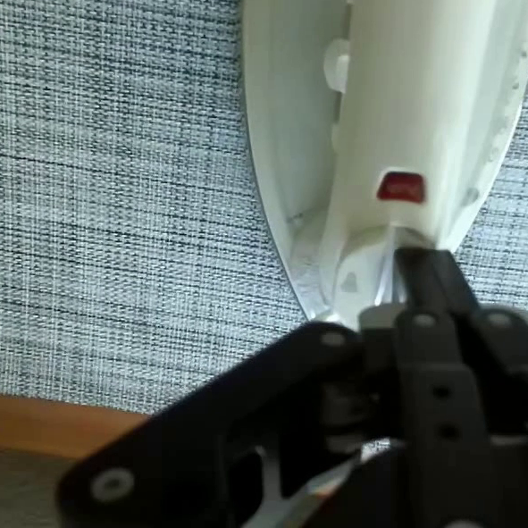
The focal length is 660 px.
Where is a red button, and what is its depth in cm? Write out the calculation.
Location: (401, 187)
Opposite edges: (379, 185), (424, 188)
Span in pixels = √((424 - 379)² + (188 - 185)²) = 45 px
Actual span ≈ 1.1 cm
Depth = focal length × actual span / span in pixels = 660 × 1.1 / 45 = 16.1 cm
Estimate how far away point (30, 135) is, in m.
0.292
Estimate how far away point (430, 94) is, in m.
0.159
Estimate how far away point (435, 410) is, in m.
0.093
